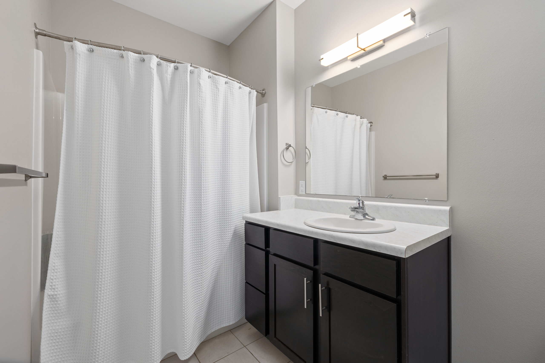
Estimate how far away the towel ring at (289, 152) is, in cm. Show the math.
Opposite edges: (288, 142), (288, 163)
Physical size ≈ 18.3 cm
Size in the image = 163 - 142 = 21 px
Focal length ≈ 240 px
Distance = focal length * physical size / size in the image = 240 * 18.3 / 21 = 209.1 cm
